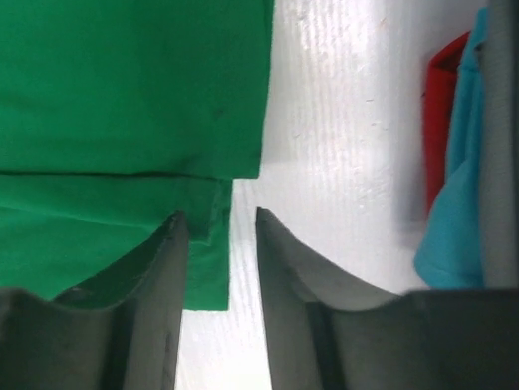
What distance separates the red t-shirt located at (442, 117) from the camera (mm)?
150 millimeters
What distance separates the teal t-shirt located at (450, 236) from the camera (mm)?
147 millimeters
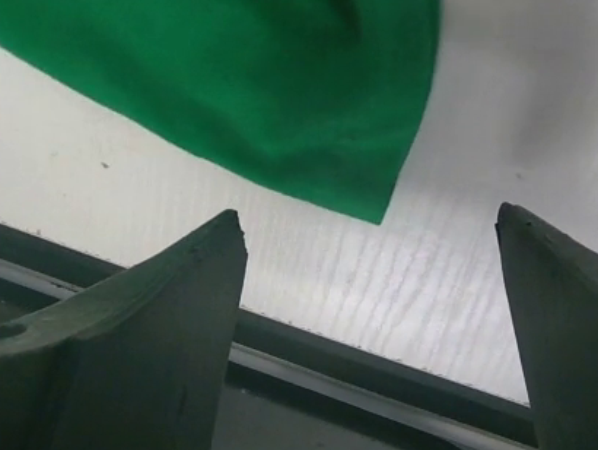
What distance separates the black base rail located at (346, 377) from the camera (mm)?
209 millimeters
